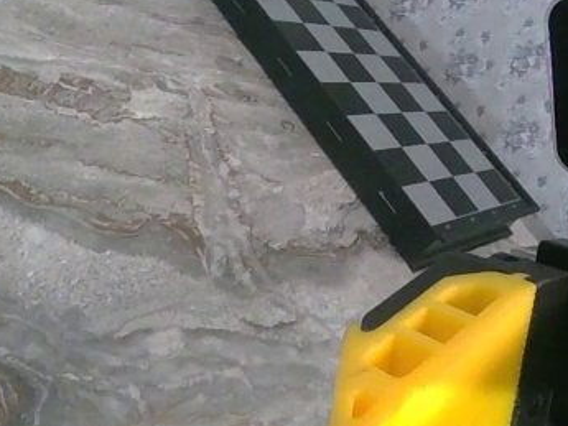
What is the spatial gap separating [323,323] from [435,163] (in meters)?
0.210

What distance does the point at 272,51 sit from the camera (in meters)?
0.595

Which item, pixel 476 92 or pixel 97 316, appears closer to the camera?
pixel 97 316

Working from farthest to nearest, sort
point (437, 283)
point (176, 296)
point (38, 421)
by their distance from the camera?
point (176, 296) → point (38, 421) → point (437, 283)

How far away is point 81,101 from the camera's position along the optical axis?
464mm

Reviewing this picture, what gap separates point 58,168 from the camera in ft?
1.358

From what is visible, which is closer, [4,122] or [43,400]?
[43,400]

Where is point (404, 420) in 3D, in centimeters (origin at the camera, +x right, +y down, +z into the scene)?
(2.1, 3.6, 11.0)

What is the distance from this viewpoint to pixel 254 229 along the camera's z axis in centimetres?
46.2

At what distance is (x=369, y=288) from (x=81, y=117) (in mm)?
234

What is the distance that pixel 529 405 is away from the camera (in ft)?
0.477

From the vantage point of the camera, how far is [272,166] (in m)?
0.521

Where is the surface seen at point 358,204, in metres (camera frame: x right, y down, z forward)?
(0.063, -0.007, 0.544)

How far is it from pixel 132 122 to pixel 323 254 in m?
0.165

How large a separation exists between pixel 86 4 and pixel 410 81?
0.309 metres

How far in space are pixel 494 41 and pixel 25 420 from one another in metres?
0.657

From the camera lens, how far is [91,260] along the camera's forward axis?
380 mm

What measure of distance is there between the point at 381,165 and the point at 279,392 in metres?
0.222

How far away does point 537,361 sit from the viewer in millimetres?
143

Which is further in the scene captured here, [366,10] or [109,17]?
[366,10]

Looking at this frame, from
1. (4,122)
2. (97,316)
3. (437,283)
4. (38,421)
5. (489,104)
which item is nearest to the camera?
(437,283)

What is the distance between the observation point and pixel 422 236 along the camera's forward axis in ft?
1.662

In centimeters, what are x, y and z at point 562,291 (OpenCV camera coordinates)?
(6.5, 1.8, 14.4)
